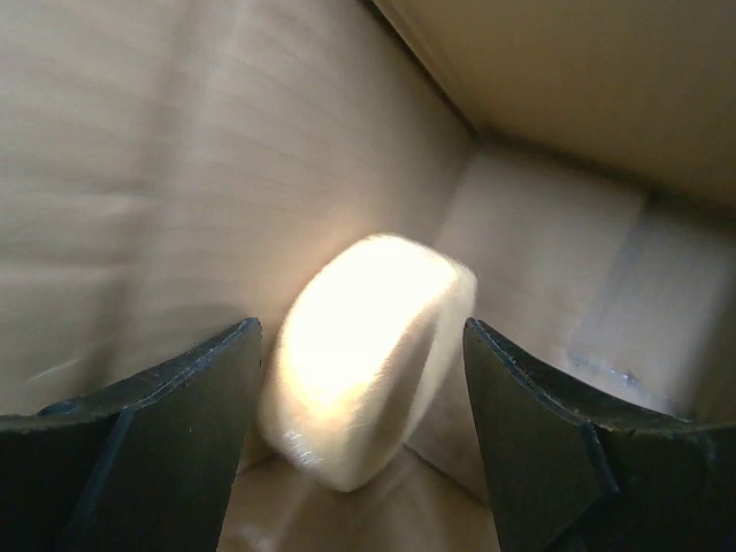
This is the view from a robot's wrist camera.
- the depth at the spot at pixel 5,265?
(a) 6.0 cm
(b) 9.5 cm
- (b)
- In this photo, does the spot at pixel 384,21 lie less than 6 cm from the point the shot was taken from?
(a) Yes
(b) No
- (b)
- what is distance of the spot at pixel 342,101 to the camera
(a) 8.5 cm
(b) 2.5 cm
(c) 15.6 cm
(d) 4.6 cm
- (c)
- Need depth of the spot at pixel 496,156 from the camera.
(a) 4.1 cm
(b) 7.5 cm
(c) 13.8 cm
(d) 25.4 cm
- (d)
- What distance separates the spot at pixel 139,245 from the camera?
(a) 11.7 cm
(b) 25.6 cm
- (a)
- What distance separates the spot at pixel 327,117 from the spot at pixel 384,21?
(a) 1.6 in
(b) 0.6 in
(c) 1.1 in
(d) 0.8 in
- (a)
